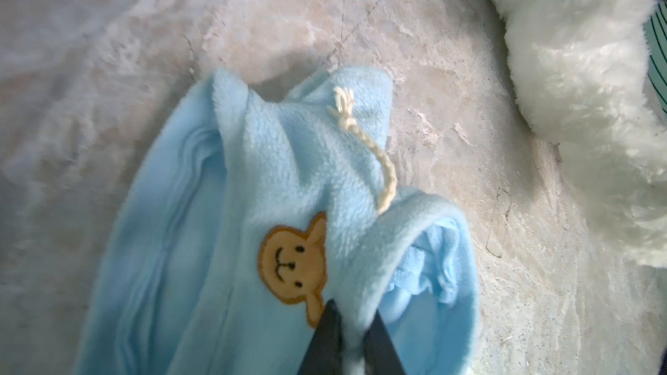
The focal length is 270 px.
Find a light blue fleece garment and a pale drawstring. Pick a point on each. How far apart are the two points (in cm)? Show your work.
Light blue fleece garment: pixel (249, 164), depth ≈ 10.3 cm
Pale drawstring: pixel (386, 199), depth ≈ 9.5 cm
Gap in the image plane ≈ 5.3 cm
Depth gap = 10.3 − 9.5 = 0.8 cm
Distance = √(gap in the image plane² + depth gap²) = √(5.3² + 0.8²) = 5.4 cm
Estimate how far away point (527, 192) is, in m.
0.25
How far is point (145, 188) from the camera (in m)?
0.12
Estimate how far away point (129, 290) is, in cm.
11.1
